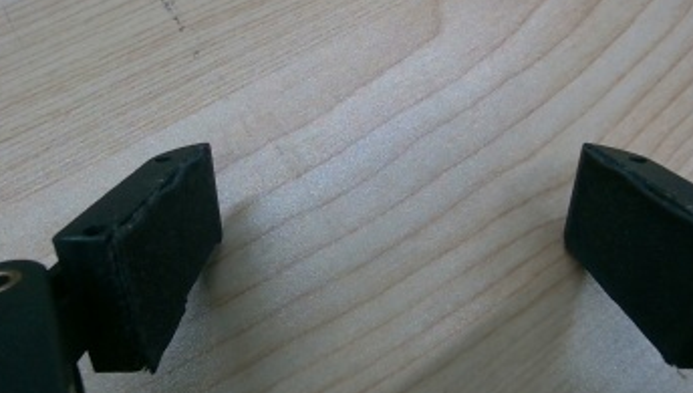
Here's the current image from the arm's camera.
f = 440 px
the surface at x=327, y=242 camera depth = 10.8 centimetres.
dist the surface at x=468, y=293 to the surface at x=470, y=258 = 0.8 centimetres.
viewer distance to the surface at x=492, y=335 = 10.0 centimetres.
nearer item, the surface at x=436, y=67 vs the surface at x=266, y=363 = The surface at x=266, y=363.
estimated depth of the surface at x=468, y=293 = 10.3 centimetres.
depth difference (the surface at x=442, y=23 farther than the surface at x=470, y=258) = 2.3 centimetres.
